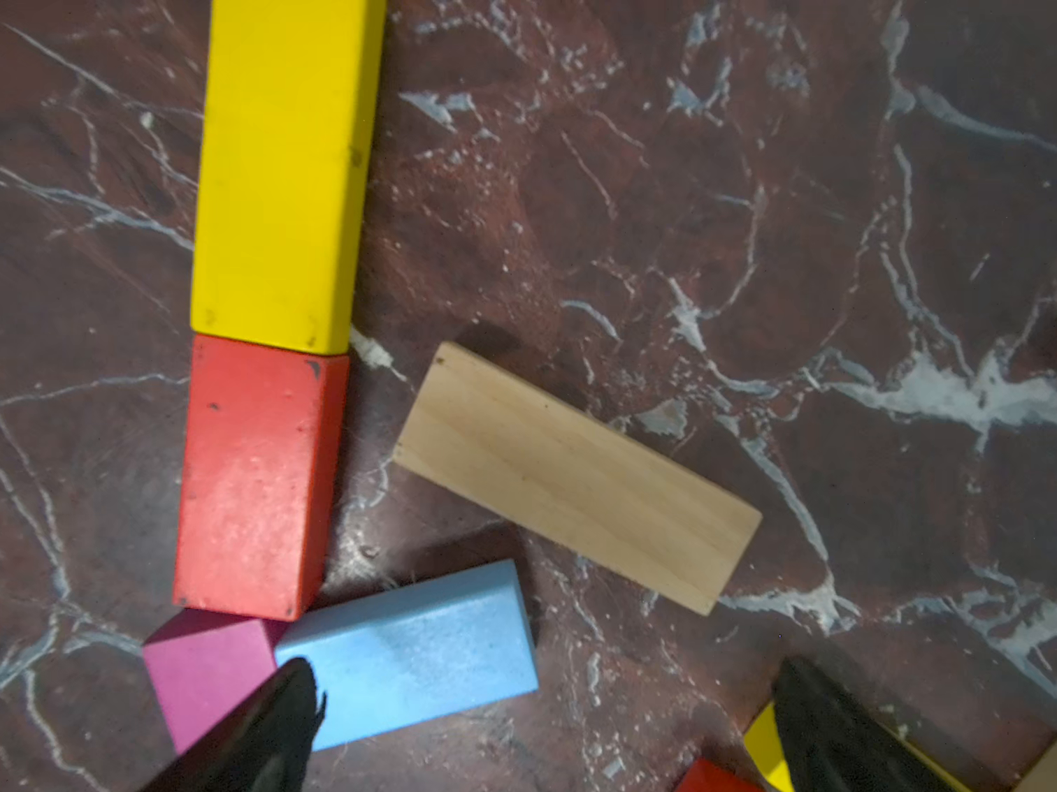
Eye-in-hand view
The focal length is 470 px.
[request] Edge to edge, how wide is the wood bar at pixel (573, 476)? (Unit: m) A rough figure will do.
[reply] 0.03 meters
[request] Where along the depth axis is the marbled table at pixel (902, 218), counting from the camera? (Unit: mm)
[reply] 126 millimeters
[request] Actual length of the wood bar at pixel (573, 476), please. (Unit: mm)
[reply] 89 millimeters
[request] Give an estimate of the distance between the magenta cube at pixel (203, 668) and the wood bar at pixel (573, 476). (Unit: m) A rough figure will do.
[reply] 0.10 meters
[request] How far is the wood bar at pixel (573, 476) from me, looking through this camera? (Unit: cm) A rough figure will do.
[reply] 11 centimeters
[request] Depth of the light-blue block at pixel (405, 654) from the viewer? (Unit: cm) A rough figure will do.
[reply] 12 centimeters
